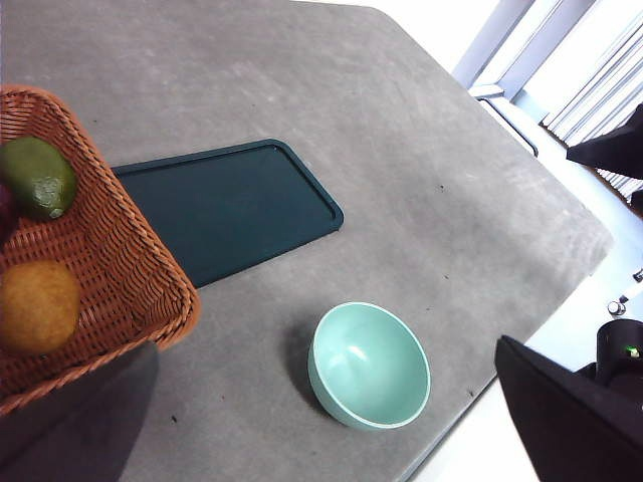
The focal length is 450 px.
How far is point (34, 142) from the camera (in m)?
0.393
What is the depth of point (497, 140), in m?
0.962
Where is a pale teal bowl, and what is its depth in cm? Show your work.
Position in the image: (369, 367)
Edges: (369, 303), (369, 430)
Size in the image = 430 − 303 = 127 px
Physical size ≈ 12.3 cm
Distance from the camera = focal length × physical size / size in the image = 450 × 12.3 / 127 = 43.6 cm
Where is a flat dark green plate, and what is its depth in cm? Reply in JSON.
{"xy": [222, 206], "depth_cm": 52.1}
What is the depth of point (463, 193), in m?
0.773
